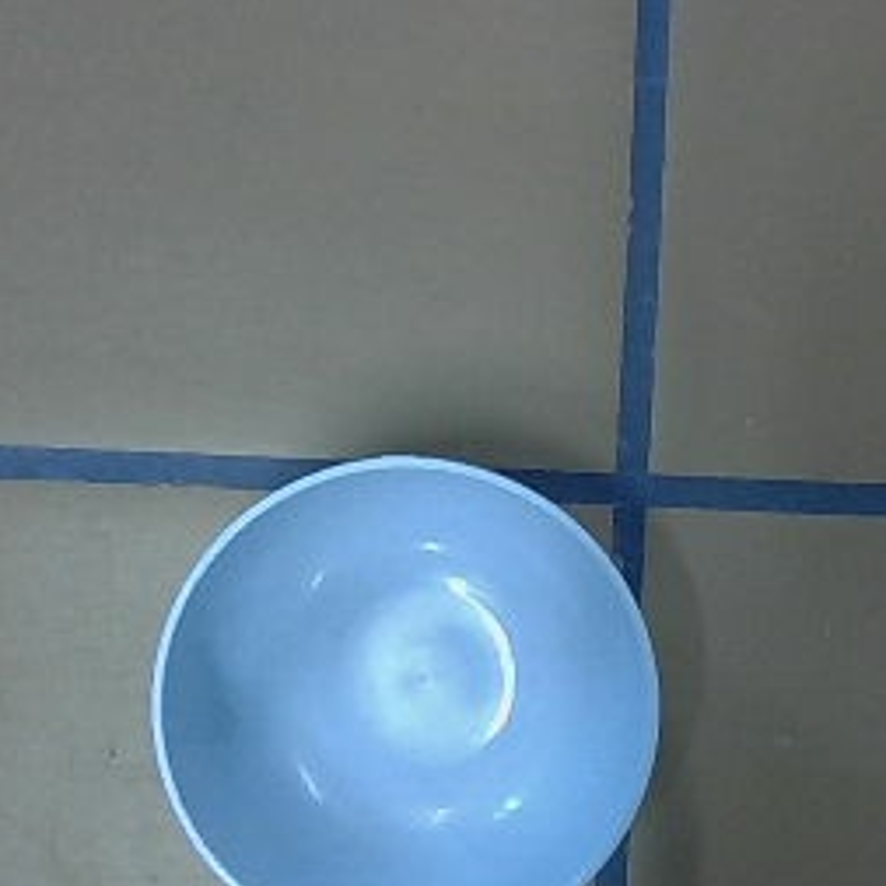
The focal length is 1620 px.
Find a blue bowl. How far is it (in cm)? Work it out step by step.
Pixel: (404, 698)
Edge pixels: (155, 705), (656, 705)
Apparent span = 656 - 155 = 501 px
Physical span ~ 13.7 cm
Distance from the camera = focal length * physical span / apparent span = 1620 * 13.7 / 501 = 44.3 cm
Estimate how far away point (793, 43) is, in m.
0.484
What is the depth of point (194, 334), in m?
0.489
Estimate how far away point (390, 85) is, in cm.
48.5
